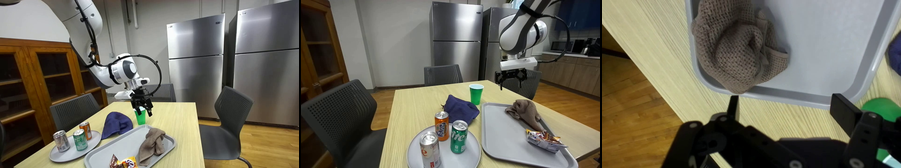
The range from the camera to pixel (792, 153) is 7.5cm.
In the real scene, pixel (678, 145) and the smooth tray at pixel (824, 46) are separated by 25.5cm, point to point.
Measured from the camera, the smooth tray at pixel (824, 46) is 27.3cm away.
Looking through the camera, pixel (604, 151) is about 189.3cm away.
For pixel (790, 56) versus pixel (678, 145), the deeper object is pixel (790, 56).
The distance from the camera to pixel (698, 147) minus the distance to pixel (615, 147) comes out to -172.6cm.
